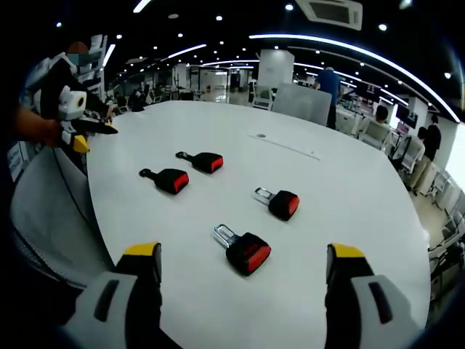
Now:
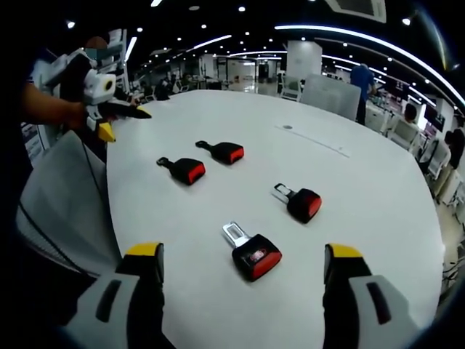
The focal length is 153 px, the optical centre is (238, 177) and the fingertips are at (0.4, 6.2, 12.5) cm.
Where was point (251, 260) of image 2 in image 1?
[245, 255]
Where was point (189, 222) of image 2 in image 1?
[179, 228]
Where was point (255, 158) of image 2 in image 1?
[233, 167]
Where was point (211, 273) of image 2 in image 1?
[207, 273]
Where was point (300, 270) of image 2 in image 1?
[288, 261]
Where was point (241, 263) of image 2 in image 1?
[235, 260]
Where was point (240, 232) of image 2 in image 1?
[229, 233]
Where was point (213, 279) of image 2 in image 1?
[210, 278]
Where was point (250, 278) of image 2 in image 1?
[244, 273]
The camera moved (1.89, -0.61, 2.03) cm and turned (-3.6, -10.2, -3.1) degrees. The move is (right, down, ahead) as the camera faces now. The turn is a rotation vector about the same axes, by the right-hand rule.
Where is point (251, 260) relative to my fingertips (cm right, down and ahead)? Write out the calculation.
Match in image 1: (245, 255)
Lens distortion: too large to triangulate
Depth ≈ 15.3 cm
Right of the camera ≈ 1.5 cm
Down from the camera ≈ 9.2 cm
From the fingertips = (right, down, depth) − fingertips = (1.5, 9.2, 15.3) − (0.4, 6.2, 12.5) = (1.1, 3.0, 2.8) cm
Between the fingers? no
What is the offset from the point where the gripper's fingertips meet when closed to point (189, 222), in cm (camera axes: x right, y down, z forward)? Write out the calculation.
Match in image 1: (179, 228)
Lens distortion: too large to triangulate
Depth ≈ 22.5 cm
Right of the camera ≈ -7.7 cm
Down from the camera ≈ 7.0 cm
From the fingertips = (right, down, depth) − fingertips = (-7.7, 7.0, 22.5) − (0.4, 6.2, 12.5) = (-8.1, 0.8, 10.0) cm
Between the fingers? no
